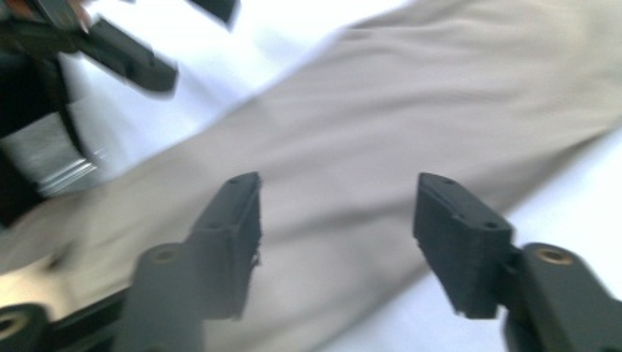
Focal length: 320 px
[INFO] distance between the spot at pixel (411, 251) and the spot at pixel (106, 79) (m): 0.31
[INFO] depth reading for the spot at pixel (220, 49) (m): 0.29
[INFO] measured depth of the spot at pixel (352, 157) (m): 0.21
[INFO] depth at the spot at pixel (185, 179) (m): 0.22
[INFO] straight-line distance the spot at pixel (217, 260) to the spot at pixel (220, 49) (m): 0.27
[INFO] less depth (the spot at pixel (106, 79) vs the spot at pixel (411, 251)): spot at pixel (411, 251)
